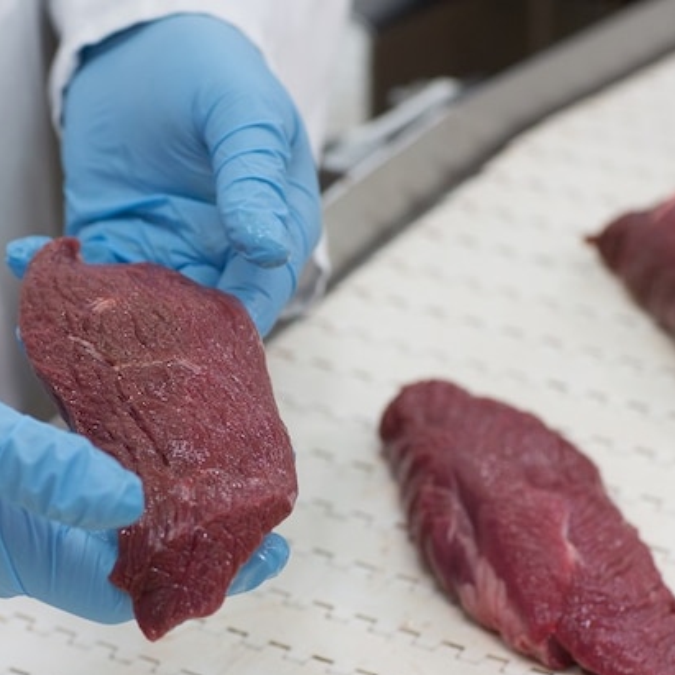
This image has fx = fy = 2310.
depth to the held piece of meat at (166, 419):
29 inches
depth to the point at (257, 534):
29 inches
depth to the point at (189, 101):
34 inches
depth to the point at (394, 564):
34 inches
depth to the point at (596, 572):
32 inches
